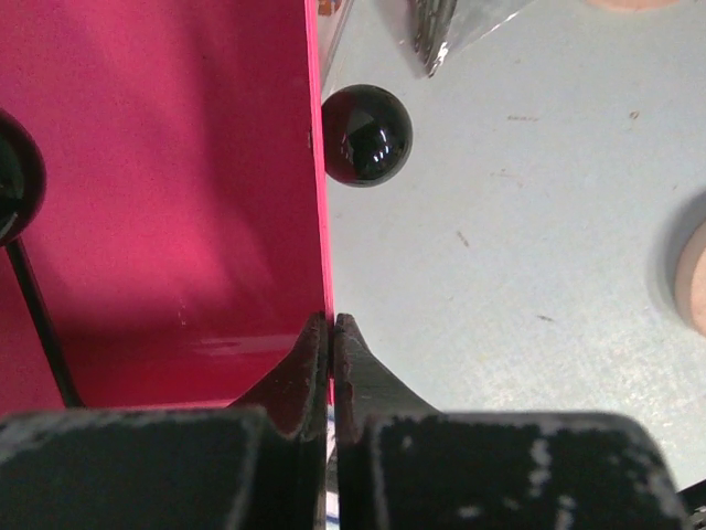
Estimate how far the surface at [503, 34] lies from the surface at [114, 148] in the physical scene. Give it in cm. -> ~18.2 cm.
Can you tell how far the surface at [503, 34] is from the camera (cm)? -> ~22.6 cm.
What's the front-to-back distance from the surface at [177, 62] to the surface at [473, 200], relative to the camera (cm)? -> ~7.5 cm.
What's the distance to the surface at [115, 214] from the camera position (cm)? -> ~19.2 cm.
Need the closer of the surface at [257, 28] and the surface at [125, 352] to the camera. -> The surface at [257, 28].
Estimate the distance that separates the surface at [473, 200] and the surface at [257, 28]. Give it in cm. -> ~13.6 cm.
